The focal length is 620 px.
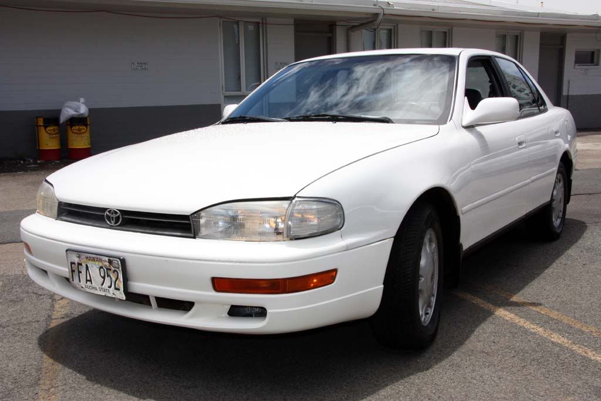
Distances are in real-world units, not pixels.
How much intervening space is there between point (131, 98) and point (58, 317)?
9.06 m

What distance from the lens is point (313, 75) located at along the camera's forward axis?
425cm

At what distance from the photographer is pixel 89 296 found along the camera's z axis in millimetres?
2879

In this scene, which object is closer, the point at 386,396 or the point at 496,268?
the point at 386,396

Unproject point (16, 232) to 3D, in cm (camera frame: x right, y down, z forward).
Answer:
(-282, 31, 614)

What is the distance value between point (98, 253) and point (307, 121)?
1.59 m

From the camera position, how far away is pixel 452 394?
271 cm

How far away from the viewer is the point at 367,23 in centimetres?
1356

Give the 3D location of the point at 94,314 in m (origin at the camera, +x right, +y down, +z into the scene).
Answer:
(-1.25, 0.69, 3.76)

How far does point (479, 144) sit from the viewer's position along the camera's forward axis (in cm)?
365

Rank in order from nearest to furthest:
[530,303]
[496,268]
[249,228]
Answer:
[249,228] < [530,303] < [496,268]

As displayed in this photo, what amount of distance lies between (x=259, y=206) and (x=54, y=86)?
10.2 m

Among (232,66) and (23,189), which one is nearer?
(23,189)

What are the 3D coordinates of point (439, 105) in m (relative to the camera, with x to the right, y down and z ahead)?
(0.83, -0.56, 3.67)

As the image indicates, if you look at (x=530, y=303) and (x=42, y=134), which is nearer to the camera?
(x=530, y=303)

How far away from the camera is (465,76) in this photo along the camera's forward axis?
386 cm

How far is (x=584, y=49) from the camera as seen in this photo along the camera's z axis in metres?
18.8

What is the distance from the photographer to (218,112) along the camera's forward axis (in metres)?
12.9

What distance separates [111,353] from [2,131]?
372 inches

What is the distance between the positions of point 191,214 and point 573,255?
11.8 ft

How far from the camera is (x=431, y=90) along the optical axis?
3.78 metres

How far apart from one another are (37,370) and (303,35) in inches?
482

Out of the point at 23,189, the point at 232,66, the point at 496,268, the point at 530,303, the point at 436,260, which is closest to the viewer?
the point at 436,260
